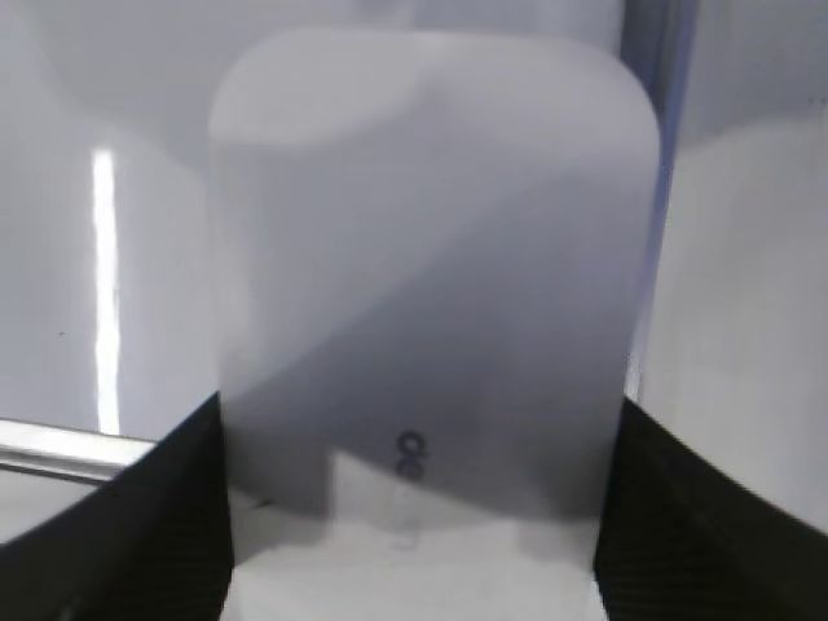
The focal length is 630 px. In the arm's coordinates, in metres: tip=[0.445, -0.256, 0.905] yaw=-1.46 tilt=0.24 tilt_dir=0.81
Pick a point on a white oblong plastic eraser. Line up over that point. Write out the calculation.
White oblong plastic eraser: pixel (427, 272)
Spot straight below the gripper: (410, 420)
Offset right in the picture ≈ 0.006 m
Offset up in the picture ≈ 0.035 m
Picture right, in the arm's axes = (cos(yaw), sin(yaw)) = (cos(-1.46), sin(-1.46)) = (0.111, -0.994)
Picture up, in the arm's axes = (-sin(yaw), cos(yaw)) = (0.994, 0.111)
Move = offset right * picture right + offset up * picture up = 0.006 * (0.111, -0.994) + 0.035 * (0.994, 0.111) = (0.035, -0.002) m
Goal = tip + move = (0.445, -0.256) + (0.035, -0.002) = (0.480, -0.258) m
Distance to move = sqrt(0.035^2 + (-0.002)^2) = 0.035 m
Lined up to begin with (within 0.02 m)? 0.035 >= 0.02, so no
